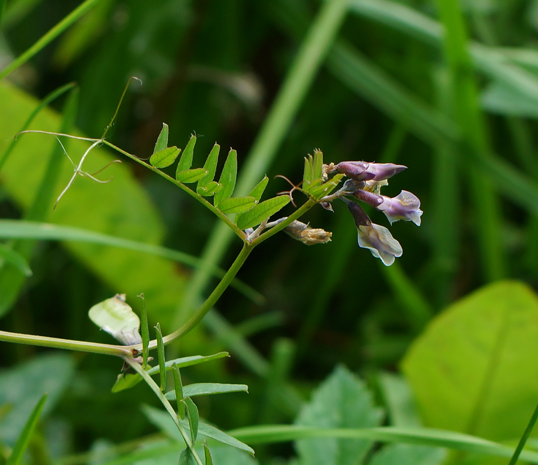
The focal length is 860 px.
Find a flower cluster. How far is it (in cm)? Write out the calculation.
Location: (371, 197)
Edge pixels: (355, 161), (398, 256)
Size in the image = √((398 - 355)² + (256 - 161)²) = 104 px
Actual size ≈ 2.1 cm
Distance = focal length · actual size / size in the image = 860 · 2.1 / 104 = 17.4 cm
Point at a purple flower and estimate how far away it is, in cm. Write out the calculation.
Location: (374, 236)
Edge pixels: (342, 198), (393, 261)
Size in the image = √((393 - 342)² + (261 - 198)²) = 81 px
Actual size ≈ 1.6 cm
Distance = focal length · actual size / size in the image = 860 · 1.6 / 81 = 17.0 cm
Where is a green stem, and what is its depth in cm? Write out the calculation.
Location: (184, 189)
Edge pixels: (97, 139), (244, 234)
Size in the image = √((244 - 97)² + (234 - 139)²) = 175 px
Actual size ≈ 3.6 cm
Distance = focal length · actual size / size in the image = 860 · 3.6 / 175 = 17.7 cm
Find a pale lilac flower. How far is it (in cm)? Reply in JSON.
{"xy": [401, 207], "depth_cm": 17.4}
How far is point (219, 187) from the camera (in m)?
0.182
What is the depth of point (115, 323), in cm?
18.5
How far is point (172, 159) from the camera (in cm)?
18.1
